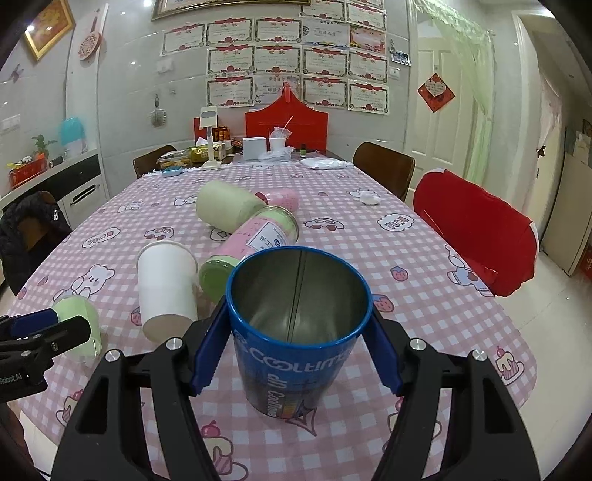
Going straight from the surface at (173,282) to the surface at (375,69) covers 1.49 meters.
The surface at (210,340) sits 0.08 meters from the camera.
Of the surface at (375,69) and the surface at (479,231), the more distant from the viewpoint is the surface at (375,69).
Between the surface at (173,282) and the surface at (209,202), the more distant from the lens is the surface at (209,202).
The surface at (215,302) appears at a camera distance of 0.21 meters.
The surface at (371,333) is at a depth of 0.09 meters.
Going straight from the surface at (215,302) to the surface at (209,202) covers 0.17 meters.
